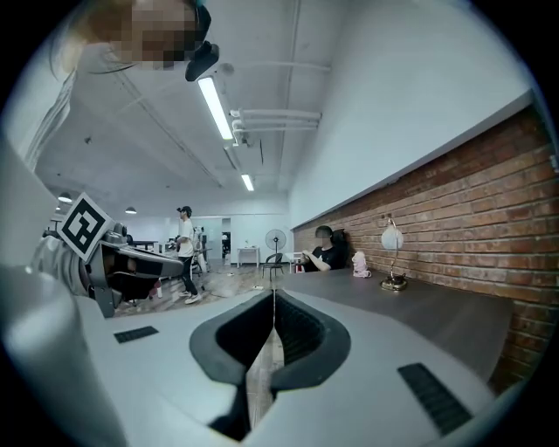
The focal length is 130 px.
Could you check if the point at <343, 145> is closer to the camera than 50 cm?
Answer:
no
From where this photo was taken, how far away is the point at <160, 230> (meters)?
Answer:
The point at <160, 230> sits 4.075 m from the camera.
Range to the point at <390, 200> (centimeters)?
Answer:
From the lens, the point at <390, 200> is about 78.7 cm away.
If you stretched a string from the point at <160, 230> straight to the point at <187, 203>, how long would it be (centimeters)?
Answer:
The 3D distance between the point at <160, 230> and the point at <187, 203> comes to 151.5 cm.
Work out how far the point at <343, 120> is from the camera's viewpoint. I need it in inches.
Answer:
Looking through the camera, the point at <343, 120> is about 41.0 in away.
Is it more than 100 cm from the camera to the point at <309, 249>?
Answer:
yes
